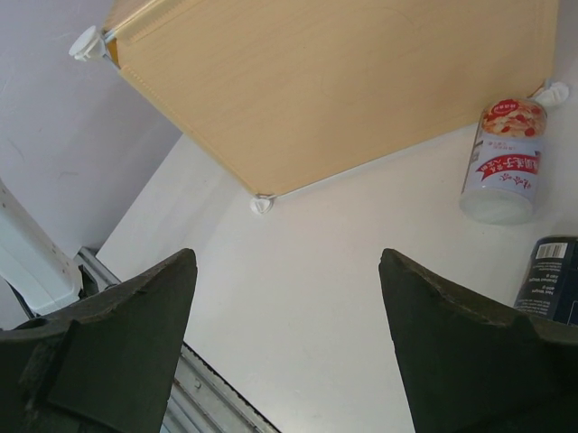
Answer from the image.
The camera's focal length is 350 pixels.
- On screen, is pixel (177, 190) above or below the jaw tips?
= Above.
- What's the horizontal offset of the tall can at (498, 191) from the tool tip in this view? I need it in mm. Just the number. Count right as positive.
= 199
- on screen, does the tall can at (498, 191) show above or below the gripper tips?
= Above.
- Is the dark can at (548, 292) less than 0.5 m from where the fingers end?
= Yes.
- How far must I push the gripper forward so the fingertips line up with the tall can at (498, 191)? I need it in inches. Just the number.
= 5.7
